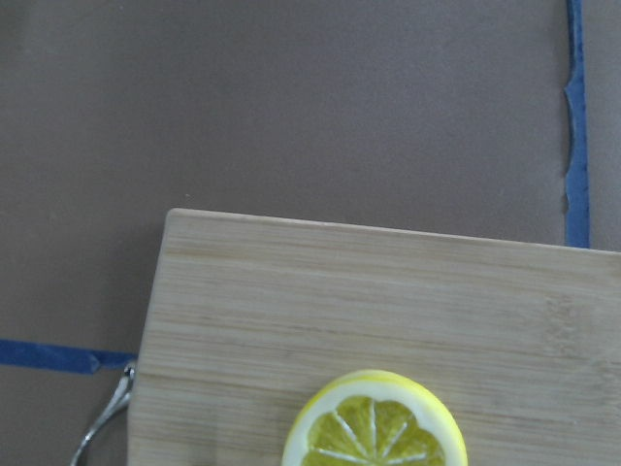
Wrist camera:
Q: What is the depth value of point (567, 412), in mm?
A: 158
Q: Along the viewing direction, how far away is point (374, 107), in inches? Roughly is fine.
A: 8
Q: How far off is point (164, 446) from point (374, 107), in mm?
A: 164
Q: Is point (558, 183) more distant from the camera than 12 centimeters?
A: yep
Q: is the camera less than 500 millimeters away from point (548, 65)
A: yep
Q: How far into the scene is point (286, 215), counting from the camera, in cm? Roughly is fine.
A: 20
